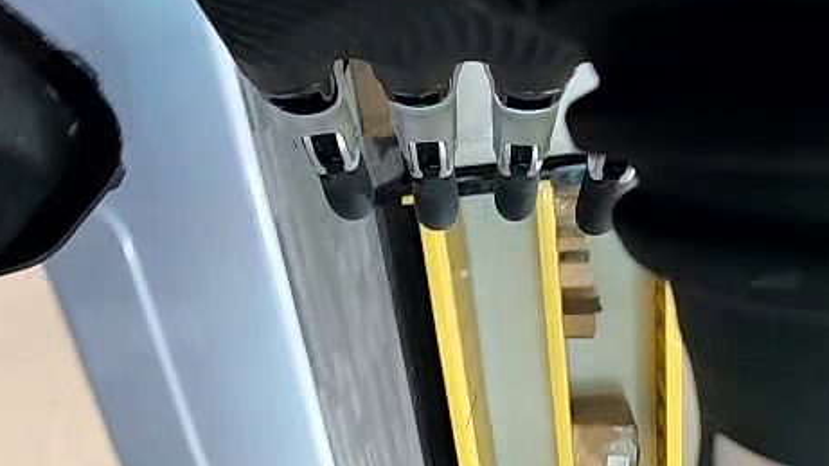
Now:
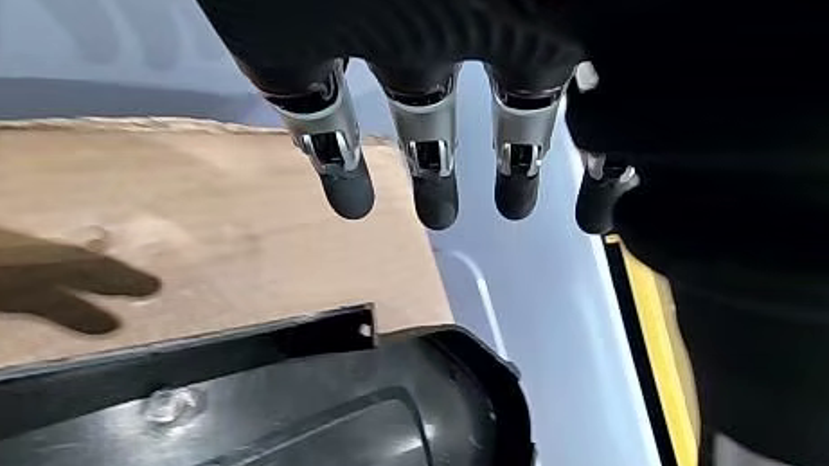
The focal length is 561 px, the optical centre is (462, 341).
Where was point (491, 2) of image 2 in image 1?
on the gripper
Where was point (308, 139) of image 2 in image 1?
on the gripper
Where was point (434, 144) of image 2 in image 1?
on the gripper
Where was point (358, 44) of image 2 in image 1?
on the gripper
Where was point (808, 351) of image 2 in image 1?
on the gripper
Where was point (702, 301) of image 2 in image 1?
on the gripper
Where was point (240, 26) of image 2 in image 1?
on the gripper
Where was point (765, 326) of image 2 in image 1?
on the gripper
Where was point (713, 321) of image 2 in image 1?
on the gripper
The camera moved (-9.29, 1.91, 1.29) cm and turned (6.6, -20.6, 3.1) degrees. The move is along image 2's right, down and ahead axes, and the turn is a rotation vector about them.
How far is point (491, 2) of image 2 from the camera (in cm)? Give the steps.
Match in image 1: it moves with the camera, so can't triangulate
Depth ≈ 6.4 cm
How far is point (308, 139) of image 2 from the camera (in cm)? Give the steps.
Match in image 1: it moves with the camera, so can't triangulate
Depth ≈ 13.9 cm
